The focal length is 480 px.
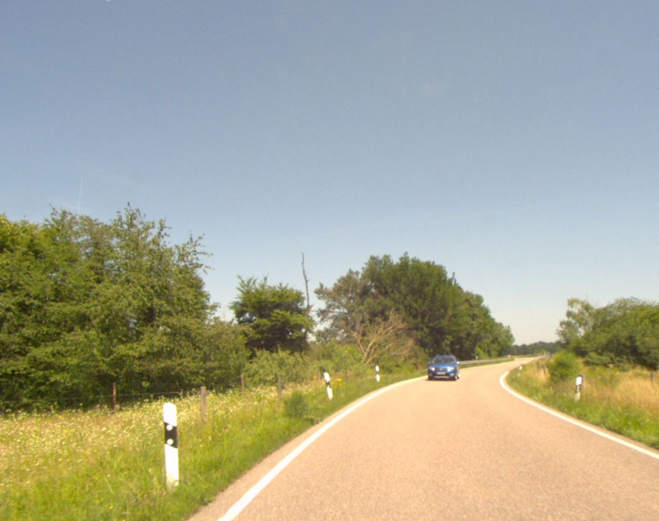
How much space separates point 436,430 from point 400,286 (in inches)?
1612

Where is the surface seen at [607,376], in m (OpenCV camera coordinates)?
(10.69, 4.34, 16.98)

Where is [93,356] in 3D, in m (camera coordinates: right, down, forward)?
(-10.02, 4.17, 20.85)

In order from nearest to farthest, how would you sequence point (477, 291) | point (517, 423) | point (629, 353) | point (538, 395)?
point (517, 423), point (538, 395), point (629, 353), point (477, 291)

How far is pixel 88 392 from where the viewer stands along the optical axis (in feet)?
72.6

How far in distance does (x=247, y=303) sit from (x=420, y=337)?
1996 centimetres

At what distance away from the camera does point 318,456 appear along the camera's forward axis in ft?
23.4

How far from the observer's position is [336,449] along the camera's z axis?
775 cm

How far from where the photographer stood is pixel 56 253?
23.3m

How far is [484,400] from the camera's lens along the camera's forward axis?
14.6 m

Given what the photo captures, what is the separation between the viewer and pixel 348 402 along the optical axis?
14841 mm

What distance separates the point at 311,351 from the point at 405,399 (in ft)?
59.6

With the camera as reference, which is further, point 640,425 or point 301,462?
point 640,425

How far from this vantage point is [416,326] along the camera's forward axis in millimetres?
46872

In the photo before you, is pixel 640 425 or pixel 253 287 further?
pixel 253 287

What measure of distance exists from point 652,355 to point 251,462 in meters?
47.3

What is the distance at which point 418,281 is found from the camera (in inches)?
1924

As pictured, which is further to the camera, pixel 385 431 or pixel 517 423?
pixel 517 423

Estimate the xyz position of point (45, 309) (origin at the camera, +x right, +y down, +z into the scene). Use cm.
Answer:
(-1308, 240, 2322)

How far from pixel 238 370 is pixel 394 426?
1792 cm

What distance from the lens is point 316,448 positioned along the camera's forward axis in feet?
25.9

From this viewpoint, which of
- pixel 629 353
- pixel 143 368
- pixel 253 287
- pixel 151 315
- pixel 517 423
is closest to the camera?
pixel 517 423

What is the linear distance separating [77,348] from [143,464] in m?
14.5
